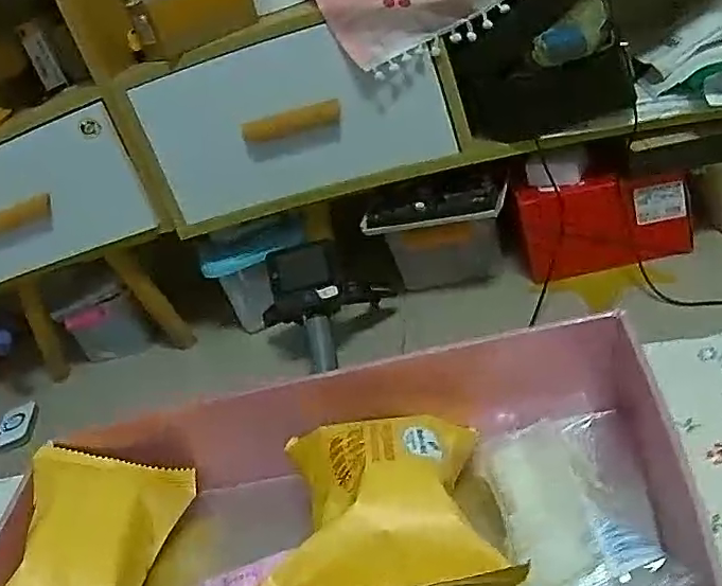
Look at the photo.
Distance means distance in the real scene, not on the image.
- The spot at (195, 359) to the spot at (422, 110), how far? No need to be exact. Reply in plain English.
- roughly 480 millimeters
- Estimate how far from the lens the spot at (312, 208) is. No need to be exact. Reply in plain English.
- Around 1023 millimeters.
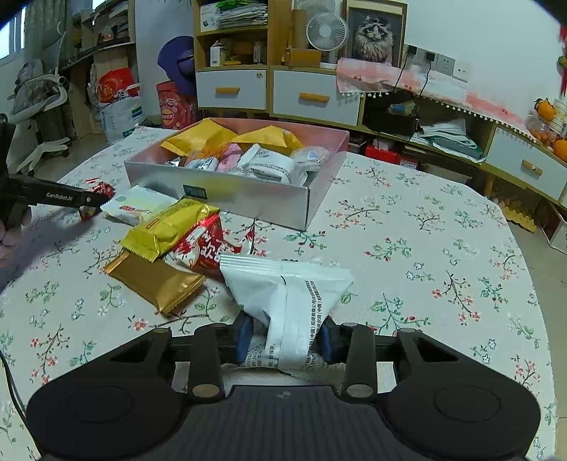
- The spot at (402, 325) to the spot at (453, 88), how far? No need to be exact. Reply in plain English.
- roughly 1039 millimeters
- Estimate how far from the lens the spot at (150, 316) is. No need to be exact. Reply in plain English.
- Around 174 millimeters.
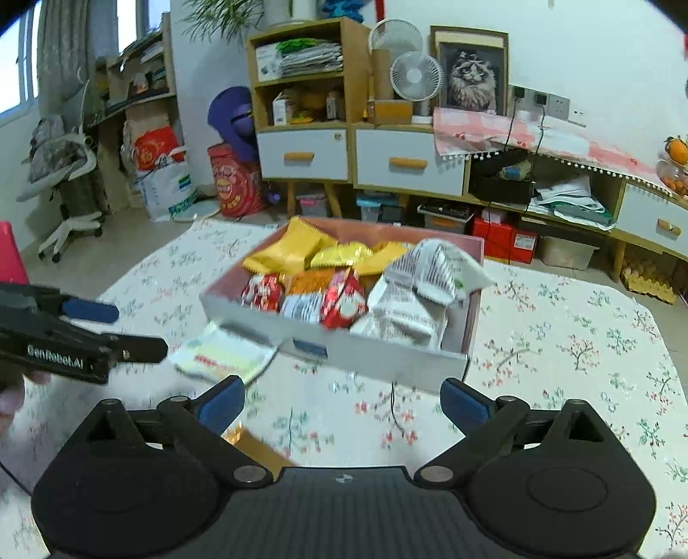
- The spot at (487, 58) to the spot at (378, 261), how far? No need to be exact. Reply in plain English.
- roughly 1090 millimeters
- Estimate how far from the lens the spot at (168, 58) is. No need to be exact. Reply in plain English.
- Around 1204 millimeters.
